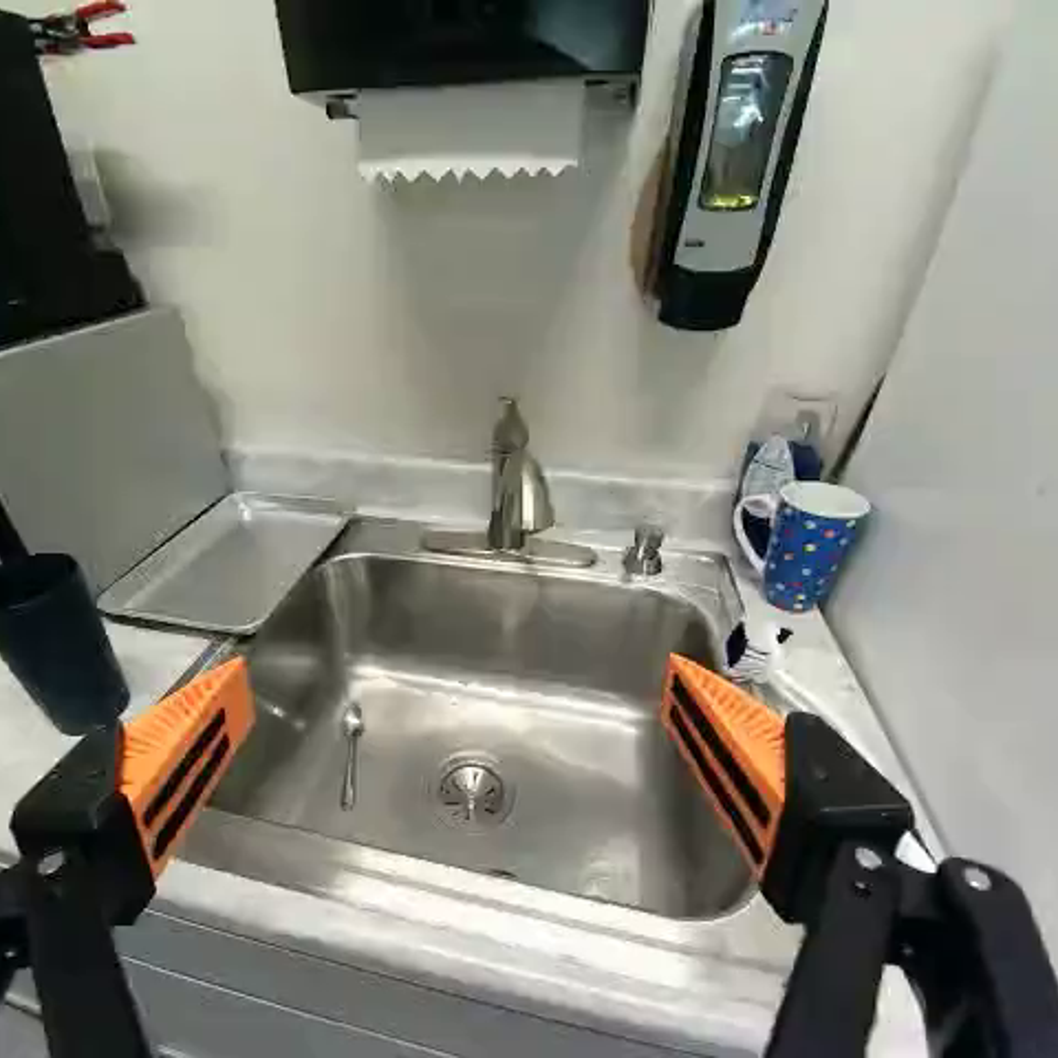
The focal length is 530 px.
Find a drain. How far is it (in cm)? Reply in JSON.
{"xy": [474, 790], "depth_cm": 70.1}
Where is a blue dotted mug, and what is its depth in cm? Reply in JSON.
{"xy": [807, 547], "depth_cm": 59.7}
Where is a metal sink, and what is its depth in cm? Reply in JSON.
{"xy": [609, 664], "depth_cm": 76.4}
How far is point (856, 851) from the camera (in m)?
0.10
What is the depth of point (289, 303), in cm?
76.4
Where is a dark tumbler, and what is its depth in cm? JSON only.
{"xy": [51, 646], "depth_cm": 46.1}
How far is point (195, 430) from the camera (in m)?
0.80
